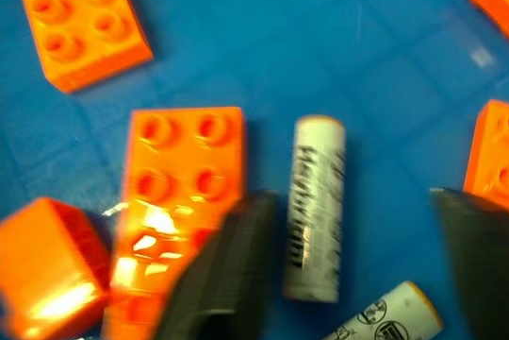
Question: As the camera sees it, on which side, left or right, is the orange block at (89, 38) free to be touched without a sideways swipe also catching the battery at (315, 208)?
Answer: Left

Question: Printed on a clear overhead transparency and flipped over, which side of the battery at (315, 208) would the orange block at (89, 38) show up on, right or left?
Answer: Right

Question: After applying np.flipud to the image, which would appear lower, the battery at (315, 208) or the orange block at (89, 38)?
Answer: The orange block

